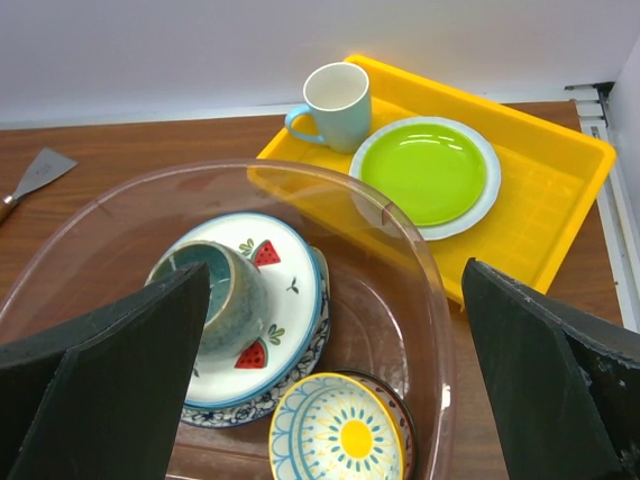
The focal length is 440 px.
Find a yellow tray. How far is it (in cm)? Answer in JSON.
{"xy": [556, 168], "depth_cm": 54.2}
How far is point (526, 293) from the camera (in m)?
0.109
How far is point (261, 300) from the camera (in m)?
0.406
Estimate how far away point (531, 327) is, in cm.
9.6
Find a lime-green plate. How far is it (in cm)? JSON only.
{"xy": [428, 168], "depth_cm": 54.8}
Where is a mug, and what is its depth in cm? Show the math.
Pixel: (336, 91)
Edges: (321, 143), (349, 63)
Size in pixels = √((349 − 321)² + (143 − 63)²) = 85 px
Actual size ≈ 11.3 cm
Distance from the camera = focal length × actual size ÷ size in pixels = 440 × 11.3 ÷ 85 = 58.5 cm
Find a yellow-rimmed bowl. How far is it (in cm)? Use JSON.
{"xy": [334, 429], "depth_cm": 39.6}
